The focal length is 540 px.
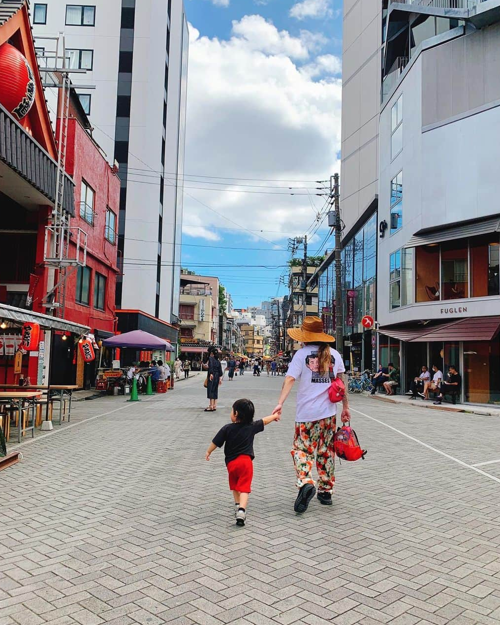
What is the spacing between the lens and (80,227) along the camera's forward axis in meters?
22.9

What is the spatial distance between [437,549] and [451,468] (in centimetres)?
396

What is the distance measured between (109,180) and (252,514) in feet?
84.5

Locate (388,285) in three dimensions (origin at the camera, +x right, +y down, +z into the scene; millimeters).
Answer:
(7355, -1449, 28868)

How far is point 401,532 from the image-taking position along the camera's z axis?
511cm

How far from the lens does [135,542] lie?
4.73 meters

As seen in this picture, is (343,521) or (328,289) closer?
(343,521)

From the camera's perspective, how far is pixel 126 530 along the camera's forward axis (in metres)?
5.05

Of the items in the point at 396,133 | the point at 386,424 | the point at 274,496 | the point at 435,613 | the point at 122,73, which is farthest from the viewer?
the point at 122,73

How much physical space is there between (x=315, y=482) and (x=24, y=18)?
15882mm

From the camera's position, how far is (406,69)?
25.4 m

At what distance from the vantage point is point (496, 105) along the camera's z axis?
20538 millimetres

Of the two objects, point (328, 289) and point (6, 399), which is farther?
point (328, 289)

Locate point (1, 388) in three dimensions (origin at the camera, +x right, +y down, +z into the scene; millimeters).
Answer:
(-5712, 1738, 12521)

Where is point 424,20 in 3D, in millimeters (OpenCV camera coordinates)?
(8525, -14246, 26571)

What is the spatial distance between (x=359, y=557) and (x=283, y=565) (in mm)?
682

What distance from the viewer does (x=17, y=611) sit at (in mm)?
3402

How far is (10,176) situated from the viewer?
52.2 feet

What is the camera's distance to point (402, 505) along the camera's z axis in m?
6.09

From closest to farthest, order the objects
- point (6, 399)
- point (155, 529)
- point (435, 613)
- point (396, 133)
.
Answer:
point (435, 613), point (155, 529), point (6, 399), point (396, 133)

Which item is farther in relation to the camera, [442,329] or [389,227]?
[389,227]

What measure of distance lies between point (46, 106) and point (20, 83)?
3.08m

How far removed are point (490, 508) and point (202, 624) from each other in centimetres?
410
